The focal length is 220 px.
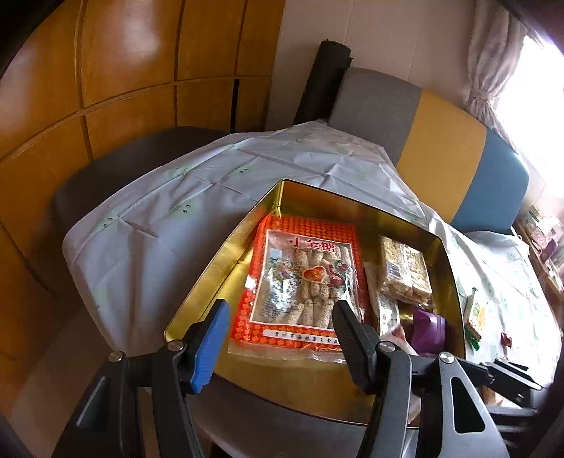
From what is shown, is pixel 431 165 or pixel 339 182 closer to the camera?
pixel 339 182

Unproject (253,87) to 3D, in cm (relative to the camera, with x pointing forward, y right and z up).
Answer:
(98.9, -15.4, 89.6)

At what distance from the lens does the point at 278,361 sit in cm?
17.8

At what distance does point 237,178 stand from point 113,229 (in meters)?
0.244

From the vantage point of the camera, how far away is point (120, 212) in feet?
0.948

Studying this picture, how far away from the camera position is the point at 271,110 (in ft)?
4.032

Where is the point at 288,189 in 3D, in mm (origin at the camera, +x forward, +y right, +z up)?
(322, 13, 85)

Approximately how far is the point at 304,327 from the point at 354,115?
3.172 feet

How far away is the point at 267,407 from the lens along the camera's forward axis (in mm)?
150

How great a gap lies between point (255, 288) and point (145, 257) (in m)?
0.148

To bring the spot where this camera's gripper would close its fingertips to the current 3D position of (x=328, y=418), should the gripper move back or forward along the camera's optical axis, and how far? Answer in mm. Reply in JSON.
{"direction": "back", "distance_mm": 20}

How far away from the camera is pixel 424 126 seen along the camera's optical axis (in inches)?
27.07

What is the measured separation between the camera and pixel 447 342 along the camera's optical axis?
17.5 cm

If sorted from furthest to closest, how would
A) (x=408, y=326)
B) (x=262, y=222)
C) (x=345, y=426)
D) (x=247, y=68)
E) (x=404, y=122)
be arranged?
(x=247, y=68) → (x=404, y=122) → (x=262, y=222) → (x=408, y=326) → (x=345, y=426)

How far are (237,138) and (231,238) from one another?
44.0 centimetres

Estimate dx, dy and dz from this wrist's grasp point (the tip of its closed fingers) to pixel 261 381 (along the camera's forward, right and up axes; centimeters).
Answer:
(3.5, -1.7, -8.6)

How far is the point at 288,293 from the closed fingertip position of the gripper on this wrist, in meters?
0.097

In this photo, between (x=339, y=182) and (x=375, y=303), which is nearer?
(x=375, y=303)

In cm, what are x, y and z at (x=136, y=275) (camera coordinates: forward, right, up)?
(21.6, -17.2, -3.6)

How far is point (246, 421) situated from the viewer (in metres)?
0.137

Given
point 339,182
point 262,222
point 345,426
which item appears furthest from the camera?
point 339,182

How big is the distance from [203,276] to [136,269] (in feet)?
0.376

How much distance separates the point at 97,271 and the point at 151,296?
10.6 centimetres

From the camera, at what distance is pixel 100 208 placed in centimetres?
29.2

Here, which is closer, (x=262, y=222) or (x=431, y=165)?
(x=262, y=222)

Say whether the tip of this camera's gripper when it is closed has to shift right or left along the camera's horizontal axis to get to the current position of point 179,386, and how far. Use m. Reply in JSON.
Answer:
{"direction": "left", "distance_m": 0.032}

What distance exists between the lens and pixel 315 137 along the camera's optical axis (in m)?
0.660
